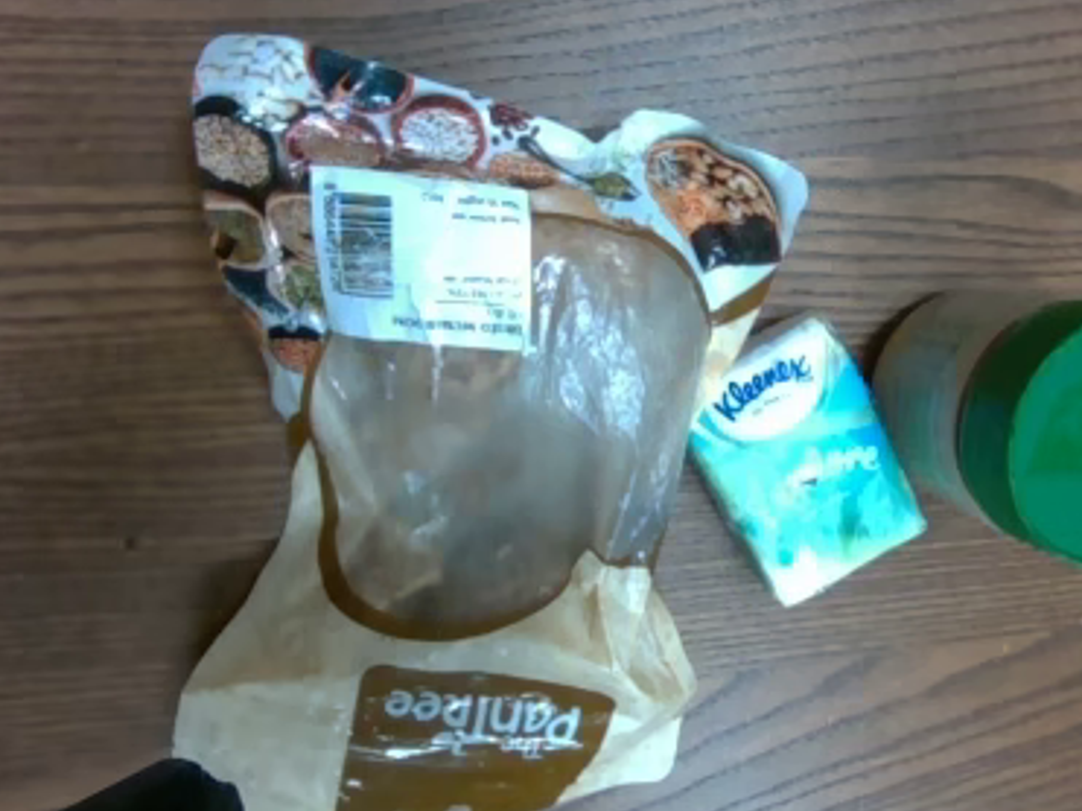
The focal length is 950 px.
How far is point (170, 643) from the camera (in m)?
0.276
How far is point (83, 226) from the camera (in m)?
0.246
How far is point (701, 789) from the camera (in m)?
0.329
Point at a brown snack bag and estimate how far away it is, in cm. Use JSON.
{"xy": [497, 272], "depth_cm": 22.1}
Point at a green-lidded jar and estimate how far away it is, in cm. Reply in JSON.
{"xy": [1063, 409], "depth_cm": 23.0}
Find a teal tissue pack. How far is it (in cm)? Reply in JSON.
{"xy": [788, 441], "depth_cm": 27.5}
